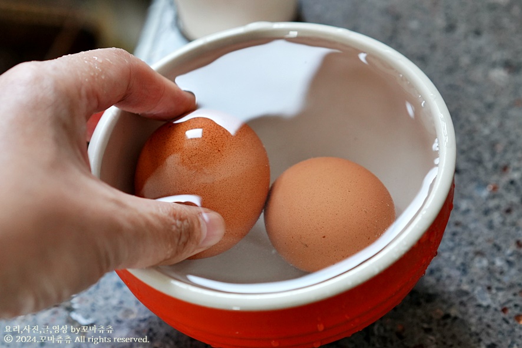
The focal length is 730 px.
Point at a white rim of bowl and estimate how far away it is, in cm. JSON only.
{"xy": [365, 266], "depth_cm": 22.2}
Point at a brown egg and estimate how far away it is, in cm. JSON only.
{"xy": [208, 169], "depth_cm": 26.6}
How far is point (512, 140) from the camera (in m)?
0.34
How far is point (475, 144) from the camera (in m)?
0.34
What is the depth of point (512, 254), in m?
0.30
